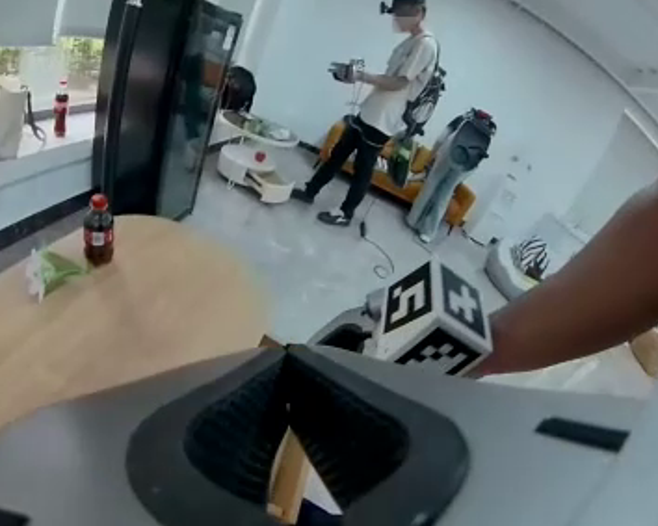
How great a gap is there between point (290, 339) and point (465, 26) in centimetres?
346.4

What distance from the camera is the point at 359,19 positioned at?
2.358 m

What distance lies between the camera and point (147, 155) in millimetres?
903

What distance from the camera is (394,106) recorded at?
5.146 ft

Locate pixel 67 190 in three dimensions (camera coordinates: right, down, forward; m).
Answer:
(-1.166, -0.275, 0.901)

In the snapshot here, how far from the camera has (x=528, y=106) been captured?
104.78 inches

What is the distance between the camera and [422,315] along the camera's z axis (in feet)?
0.660

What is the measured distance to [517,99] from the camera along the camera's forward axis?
2.640 metres

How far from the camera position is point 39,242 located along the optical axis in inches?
32.22

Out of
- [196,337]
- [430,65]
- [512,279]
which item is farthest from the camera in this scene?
[512,279]

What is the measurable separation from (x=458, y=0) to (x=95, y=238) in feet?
12.321

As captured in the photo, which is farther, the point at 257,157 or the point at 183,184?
the point at 257,157

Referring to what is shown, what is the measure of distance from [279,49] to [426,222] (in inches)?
84.88

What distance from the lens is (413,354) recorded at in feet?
0.670

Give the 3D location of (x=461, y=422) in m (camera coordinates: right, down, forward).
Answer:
(0.033, 0.040, 0.067)

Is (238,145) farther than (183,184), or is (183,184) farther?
(238,145)

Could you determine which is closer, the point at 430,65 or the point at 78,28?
the point at 78,28

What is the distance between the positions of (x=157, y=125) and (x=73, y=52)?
740 mm

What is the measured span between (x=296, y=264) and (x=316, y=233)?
1.333 feet

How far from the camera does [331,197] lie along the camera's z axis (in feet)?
7.930

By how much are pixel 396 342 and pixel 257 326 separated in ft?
1.463

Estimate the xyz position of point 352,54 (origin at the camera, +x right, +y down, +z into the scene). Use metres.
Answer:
(0.342, -2.256, 2.573)

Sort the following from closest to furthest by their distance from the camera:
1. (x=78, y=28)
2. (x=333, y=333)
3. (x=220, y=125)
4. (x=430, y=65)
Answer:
(x=333, y=333)
(x=78, y=28)
(x=430, y=65)
(x=220, y=125)
